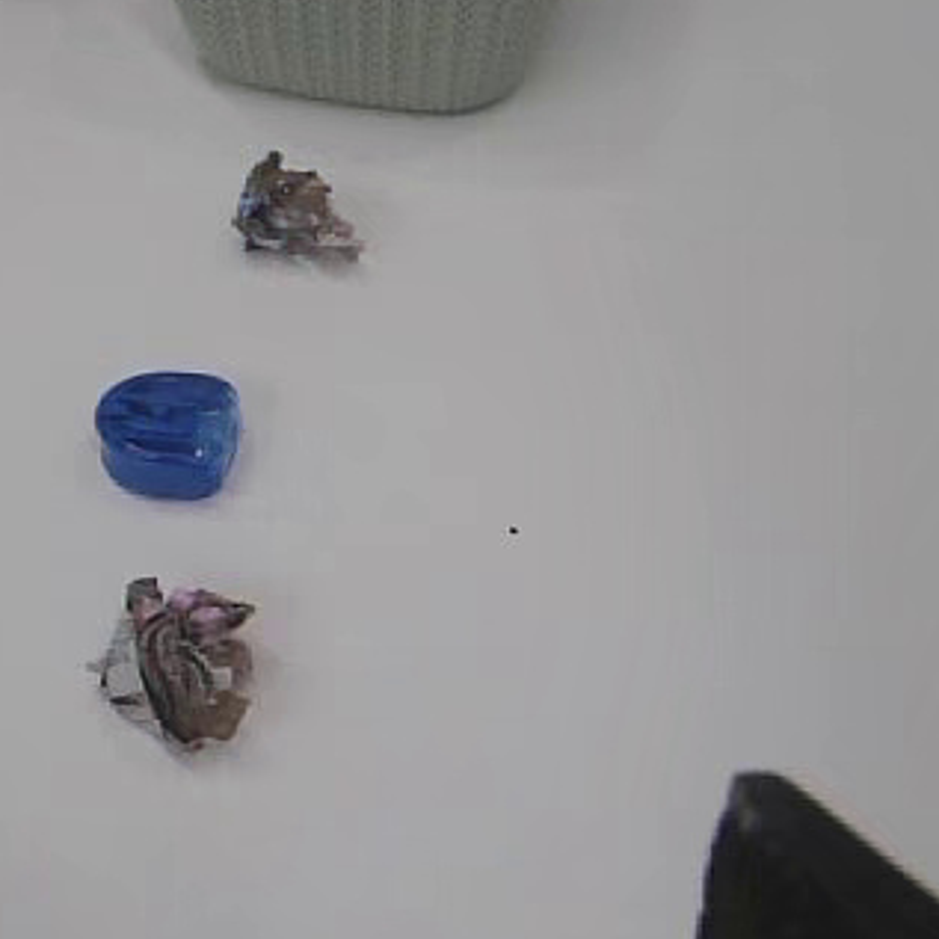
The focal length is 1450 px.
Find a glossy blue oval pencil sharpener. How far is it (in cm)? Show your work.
Pixel: (167, 425)
Edge pixels: (102, 436), (238, 436)
Size in pixels = 238 - 102 = 136 px
True size ≈ 3.9 cm
Distance = focal length * true size / size in pixels = 1450 * 3.9 / 136 = 41.6 cm
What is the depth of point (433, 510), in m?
0.421
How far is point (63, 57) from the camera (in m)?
0.548
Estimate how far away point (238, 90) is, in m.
0.538
